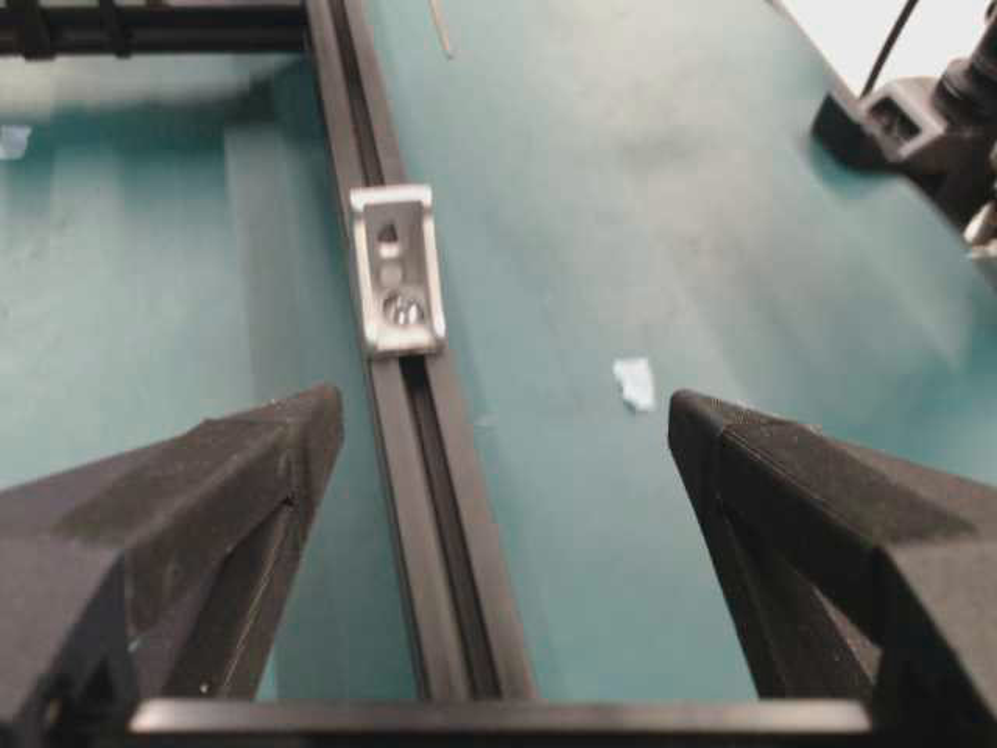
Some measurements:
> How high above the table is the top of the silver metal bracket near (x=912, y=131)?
Its top is 1.8 centimeters up.
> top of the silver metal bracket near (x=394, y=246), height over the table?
It reaches 6.3 centimeters.
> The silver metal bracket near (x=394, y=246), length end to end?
Somewhere around 3.9 centimeters.
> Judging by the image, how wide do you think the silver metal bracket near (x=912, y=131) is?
About 2.4 centimeters, judging by the image.
